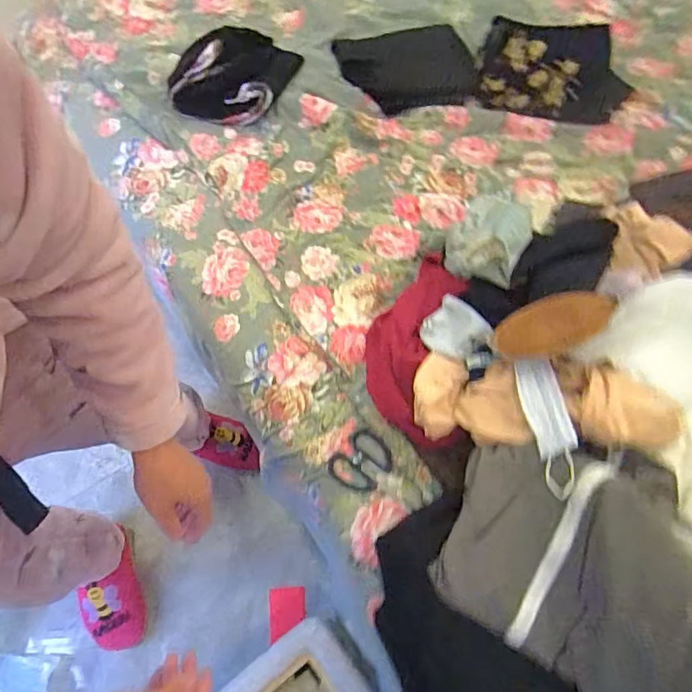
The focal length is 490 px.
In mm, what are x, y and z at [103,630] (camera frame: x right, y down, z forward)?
(-481, 565, 924)

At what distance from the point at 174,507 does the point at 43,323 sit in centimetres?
21.6

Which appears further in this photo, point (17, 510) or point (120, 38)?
point (120, 38)

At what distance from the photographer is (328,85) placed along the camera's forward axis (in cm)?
107.0

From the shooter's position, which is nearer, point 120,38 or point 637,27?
point 120,38

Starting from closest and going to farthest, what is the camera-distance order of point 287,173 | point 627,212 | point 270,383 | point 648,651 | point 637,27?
point 648,651 < point 627,212 < point 270,383 < point 287,173 < point 637,27

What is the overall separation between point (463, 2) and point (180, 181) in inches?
34.41

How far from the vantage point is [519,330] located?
1.915ft

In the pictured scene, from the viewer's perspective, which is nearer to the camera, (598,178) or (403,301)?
(403,301)

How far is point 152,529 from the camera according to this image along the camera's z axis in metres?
1.102

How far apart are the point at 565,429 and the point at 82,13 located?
4.531 ft

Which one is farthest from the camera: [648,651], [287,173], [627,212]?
[287,173]

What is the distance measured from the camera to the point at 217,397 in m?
1.265

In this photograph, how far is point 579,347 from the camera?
54.4 cm

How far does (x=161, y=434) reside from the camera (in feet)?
1.416

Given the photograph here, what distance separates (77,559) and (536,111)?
1.241m

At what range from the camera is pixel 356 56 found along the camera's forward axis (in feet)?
3.589

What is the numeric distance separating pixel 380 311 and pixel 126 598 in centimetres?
76.1

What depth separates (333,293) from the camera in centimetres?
82.8

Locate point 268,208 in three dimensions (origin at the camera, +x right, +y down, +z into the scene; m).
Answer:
(-0.148, -0.262, 0.932)

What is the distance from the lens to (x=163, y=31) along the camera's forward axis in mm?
1145

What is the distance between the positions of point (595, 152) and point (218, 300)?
0.811 m

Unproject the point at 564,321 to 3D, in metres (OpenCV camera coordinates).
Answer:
(0.244, -0.027, 0.557)
